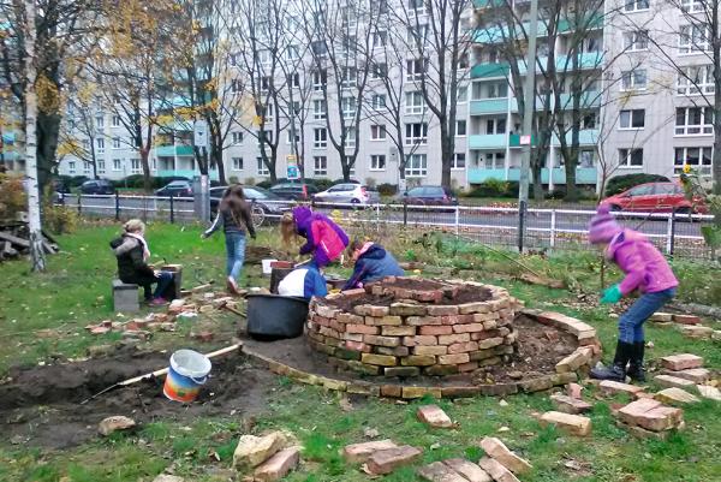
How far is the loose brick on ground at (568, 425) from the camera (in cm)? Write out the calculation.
Edge pixels: (539, 417), (591, 428)
Real size ~ 38.1 cm
Size in the image = sqrt((591 - 539)**2 + (428 - 417)**2) = 53 px
Focal length ~ 630 px
Depth = focal length * real size / size in the image = 630 * 38.1 / 53 = 452.9 cm
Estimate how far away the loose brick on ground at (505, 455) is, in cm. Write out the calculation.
Edge pixels: (482, 438), (526, 472)
Real size ~ 34.1 cm
Size in the image = sqrt((526 - 482)**2 + (472 - 438)**2) = 56 px
Depth = focal length * real size / size in the image = 630 * 34.1 / 56 = 383.6 cm
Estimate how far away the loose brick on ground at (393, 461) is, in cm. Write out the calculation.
Edge pixels: (364, 467), (421, 452)
Real size ~ 36.1 cm
Size in the image = sqrt((421 - 364)**2 + (467 - 452)**2) = 59 px
Depth = focal length * real size / size in the image = 630 * 36.1 / 59 = 385.5 cm
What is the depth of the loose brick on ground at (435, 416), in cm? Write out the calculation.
Edge pixels: (418, 408), (453, 426)
Real size ~ 28.7 cm
Size in the image = sqrt((453 - 418)**2 + (426 - 408)**2) = 39 px
Depth = focal length * real size / size in the image = 630 * 28.7 / 39 = 463.6 cm
